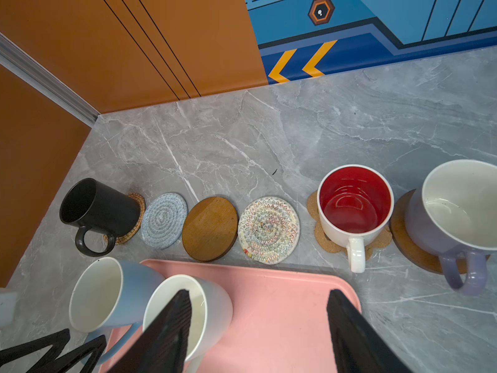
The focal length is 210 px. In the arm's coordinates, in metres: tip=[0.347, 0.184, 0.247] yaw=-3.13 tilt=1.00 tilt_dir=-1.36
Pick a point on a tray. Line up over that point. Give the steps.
Tray: pixel (276, 337)
Spot straight below the gripper: (310, 301)
Error right in the image ≈ -0.049 m
Error up in the image ≈ -0.038 m
Image right, in the arm's axes = (cos(yaw), sin(yaw)) = (cos(-3.13), sin(-3.13)) = (-1.000, -0.012)
Image up, in the arm's axes = (-sin(yaw), cos(yaw)) = (0.012, -1.000)
Move = error right * image right + error up * image up = -0.049 * (-1.000, -0.012) + (-0.038) * (0.012, -1.000) = (0.049, 0.039) m
Target = tip + move = (0.347, 0.184) + (0.049, 0.039) = (0.396, 0.223) m
Length of the move = sqrt(0.049^2 + 0.039^2) = 0.063 m
Lined up before moving (within 0.02 m)? 0.063 >= 0.02, so no
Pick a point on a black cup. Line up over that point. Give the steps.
Black cup: pixel (96, 209)
Spot straight below the gripper: (310, 301)
Error right in the image ≈ -0.339 m
Error up in the image ≈ 0.136 m
Image right, in the arm's axes = (cos(yaw), sin(yaw)) = (cos(-3.13), sin(-3.13)) = (-1.000, -0.012)
Image up, in the arm's axes = (-sin(yaw), cos(yaw)) = (0.012, -1.000)
Move = error right * image right + error up * image up = -0.339 * (-1.000, -0.012) + 0.136 * (0.012, -1.000) = (0.341, -0.132) m
Target = tip + move = (0.347, 0.184) + (0.341, -0.132) = (0.688, 0.052) m
Length of the move = sqrt(0.341^2 + (-0.132)^2) = 0.366 m
Lined up before moving (within 0.02 m)? 0.366 >= 0.02, so no
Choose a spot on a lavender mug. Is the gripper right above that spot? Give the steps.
Lavender mug: pixel (471, 211)
Spot straight below the gripper: (310, 301)
Error right in the image ≈ 0.210 m
Error up in the image ≈ 0.090 m
Image right, in the arm's axes = (cos(yaw), sin(yaw)) = (cos(-3.13), sin(-3.13)) = (-1.000, -0.012)
Image up, in the arm's axes = (-sin(yaw), cos(yaw)) = (0.012, -1.000)
Move = error right * image right + error up * image up = 0.210 * (-1.000, -0.012) + 0.090 * (0.012, -1.000) = (-0.209, -0.093) m
Target = tip + move = (0.347, 0.184) + (-0.209, -0.093) = (0.138, 0.091) m
Length of the move = sqrt((-0.209)^2 + (-0.093)^2) = 0.229 m
Lined up (within 0.02 m)? 0.229 >= 0.02, so no
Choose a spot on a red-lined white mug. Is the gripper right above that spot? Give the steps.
Red-lined white mug: pixel (355, 195)
Spot straight below the gripper: (310, 301)
Error right in the image ≈ 0.084 m
Error up in the image ≈ 0.130 m
Image right, in the arm's axes = (cos(yaw), sin(yaw)) = (cos(-3.13), sin(-3.13)) = (-1.000, -0.012)
Image up, in the arm's axes = (-sin(yaw), cos(yaw)) = (0.012, -1.000)
Move = error right * image right + error up * image up = 0.084 * (-1.000, -0.012) + 0.130 * (0.012, -1.000) = (-0.082, -0.131) m
Target = tip + move = (0.347, 0.184) + (-0.082, -0.131) = (0.265, 0.053) m
Length of the move = sqrt((-0.082)^2 + (-0.131)^2) = 0.155 m
Lined up (within 0.02 m)? 0.155 >= 0.02, so no
